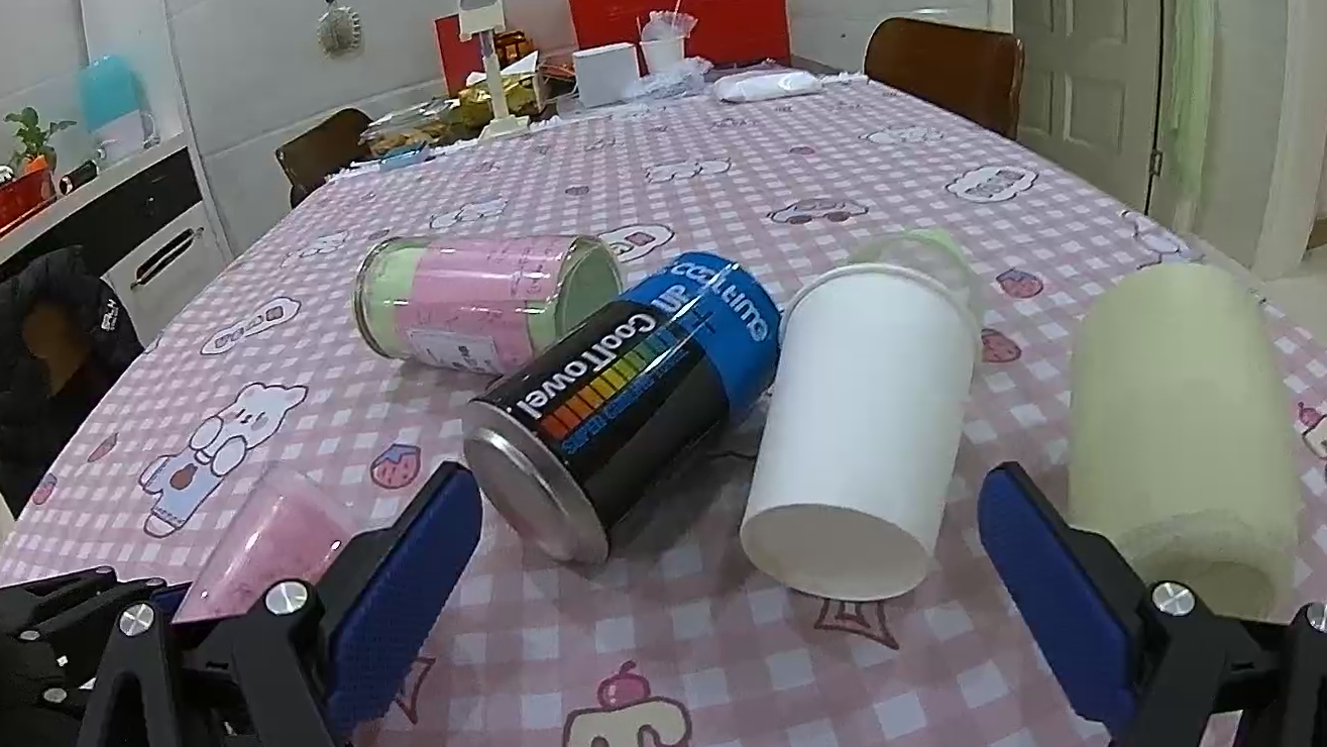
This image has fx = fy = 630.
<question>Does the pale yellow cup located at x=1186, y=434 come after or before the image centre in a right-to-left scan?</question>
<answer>before</answer>
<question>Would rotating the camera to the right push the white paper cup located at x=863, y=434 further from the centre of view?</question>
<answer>no</answer>
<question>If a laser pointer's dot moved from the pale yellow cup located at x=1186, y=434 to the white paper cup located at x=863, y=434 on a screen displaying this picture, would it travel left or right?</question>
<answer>left</answer>
